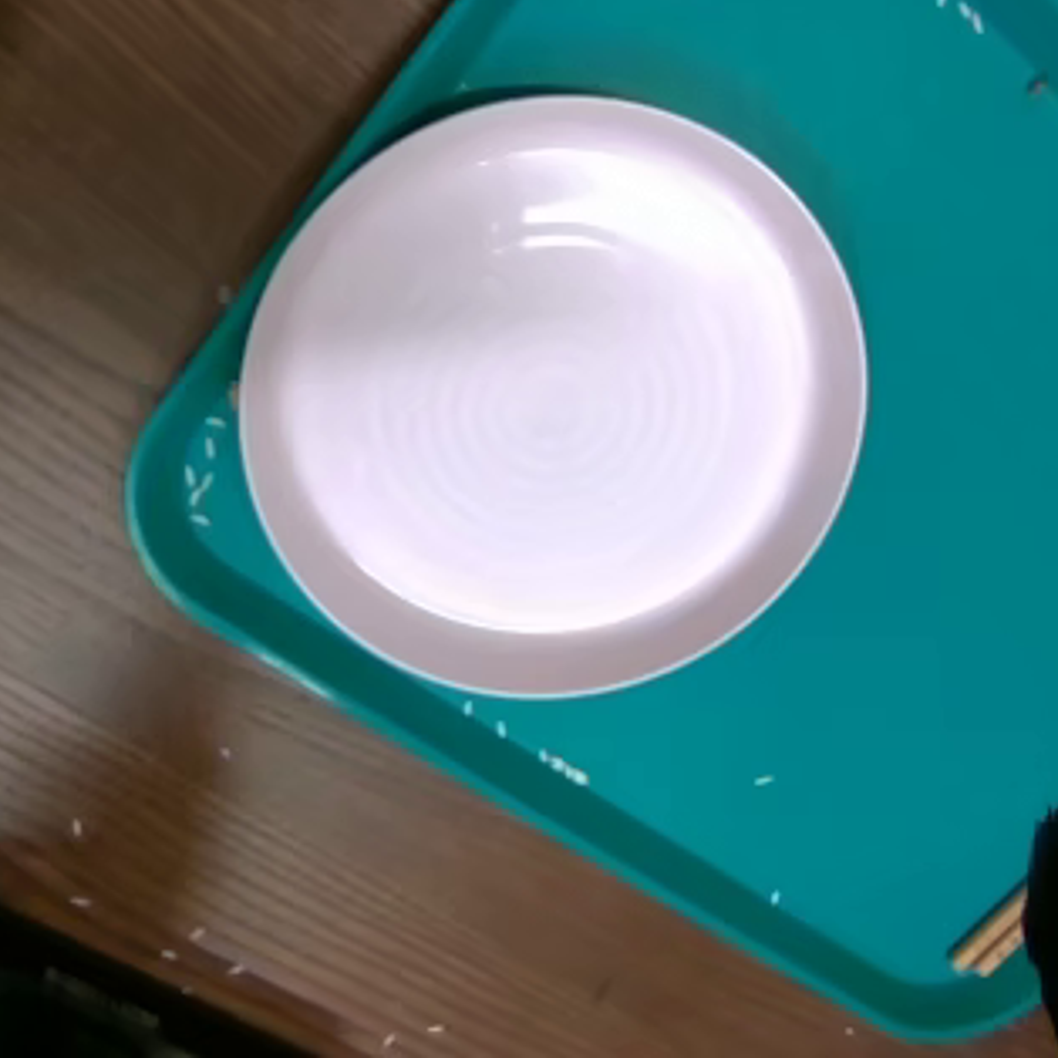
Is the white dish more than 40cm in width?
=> no
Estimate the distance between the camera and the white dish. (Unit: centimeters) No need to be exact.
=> 34cm
